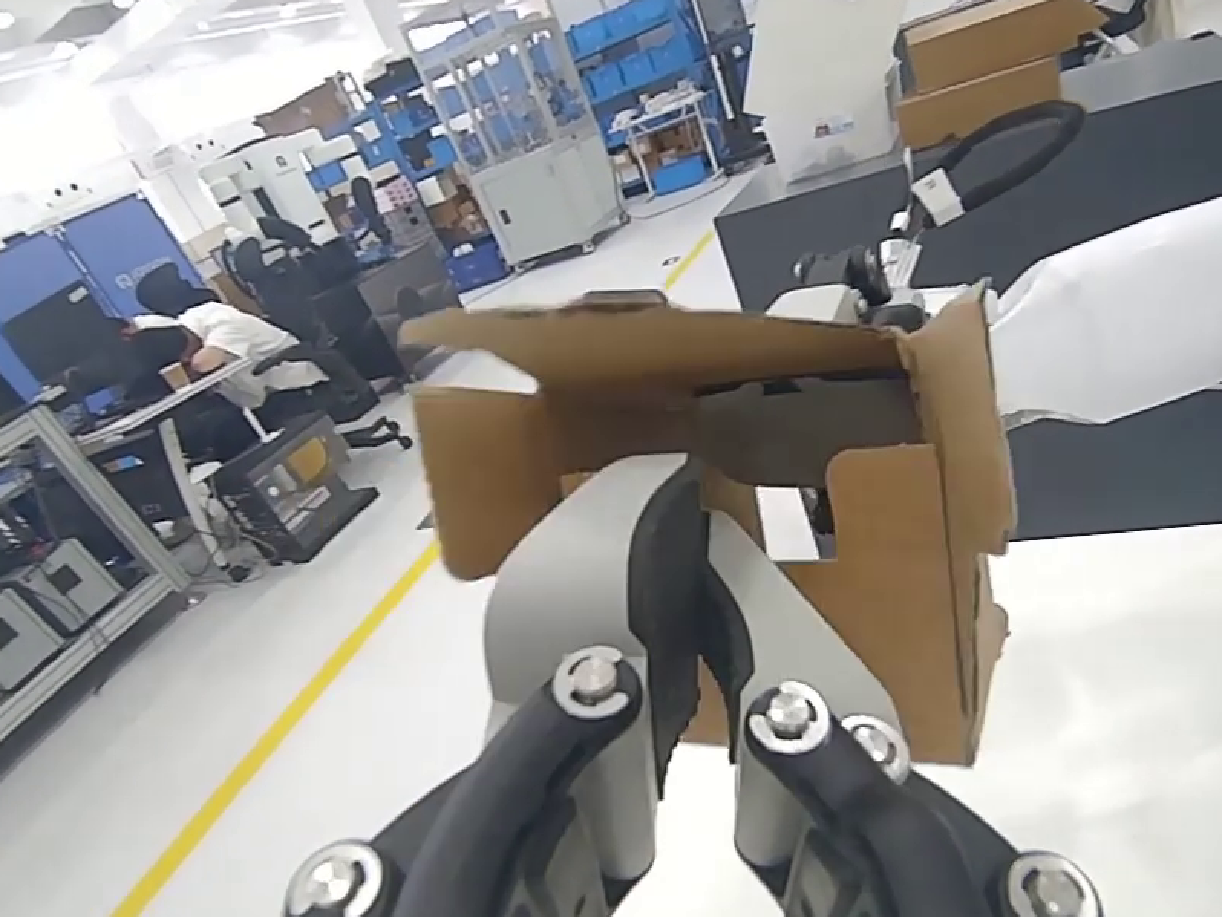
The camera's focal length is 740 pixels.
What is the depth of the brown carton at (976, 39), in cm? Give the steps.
Actual size ≈ 23.4 cm
Edge pixels: (908, 59), (1094, 7)
Apparent size = √((1094 - 908)² + (59 - 7)²) = 193 px
Distance from the camera = focal length · actual size / apparent size = 740 · 23.4 / 193 = 89.7 cm
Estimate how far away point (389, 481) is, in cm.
323.2
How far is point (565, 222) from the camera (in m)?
5.96
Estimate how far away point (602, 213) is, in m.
6.09
